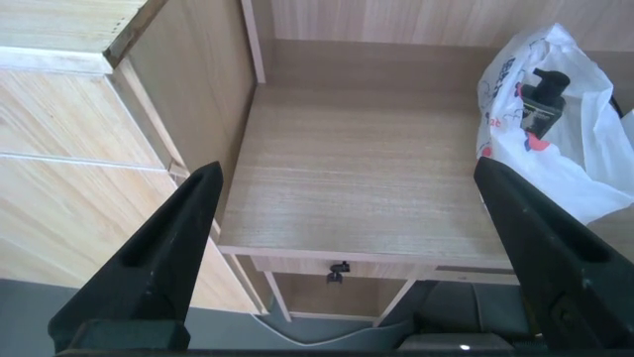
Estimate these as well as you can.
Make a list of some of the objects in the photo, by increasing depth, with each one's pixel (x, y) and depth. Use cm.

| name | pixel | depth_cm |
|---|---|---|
| light wood cabinet | [107, 106] | 29.7 |
| black pump bottle | [544, 104] | 45.7 |
| white plastic bag | [584, 164] | 47.4 |
| light wood cabinet | [353, 184] | 49.4 |

